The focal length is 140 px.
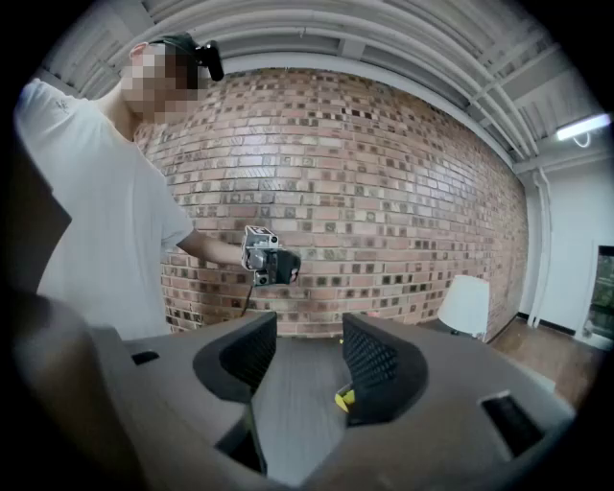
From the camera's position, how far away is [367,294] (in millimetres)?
648

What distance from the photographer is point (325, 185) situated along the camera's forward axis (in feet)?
2.032

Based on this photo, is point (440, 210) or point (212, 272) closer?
point (212, 272)

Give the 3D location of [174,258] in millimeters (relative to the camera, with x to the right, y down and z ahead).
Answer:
(-688, 78, 579)

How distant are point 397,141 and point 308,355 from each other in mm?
1166

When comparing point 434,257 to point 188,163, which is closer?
point 188,163

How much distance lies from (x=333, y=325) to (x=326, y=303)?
127 mm

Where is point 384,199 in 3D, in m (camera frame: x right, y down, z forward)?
(0.367, -0.211, 0.639)

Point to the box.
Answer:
[341,398]

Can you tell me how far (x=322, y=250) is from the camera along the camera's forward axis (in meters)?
0.626

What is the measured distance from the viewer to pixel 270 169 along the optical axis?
0.603 m

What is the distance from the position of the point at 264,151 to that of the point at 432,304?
4.129 ft

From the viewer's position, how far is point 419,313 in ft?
2.213

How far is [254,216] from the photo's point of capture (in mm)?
604

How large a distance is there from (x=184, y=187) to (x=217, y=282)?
517mm

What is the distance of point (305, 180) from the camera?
0.613 metres

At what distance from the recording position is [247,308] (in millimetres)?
611
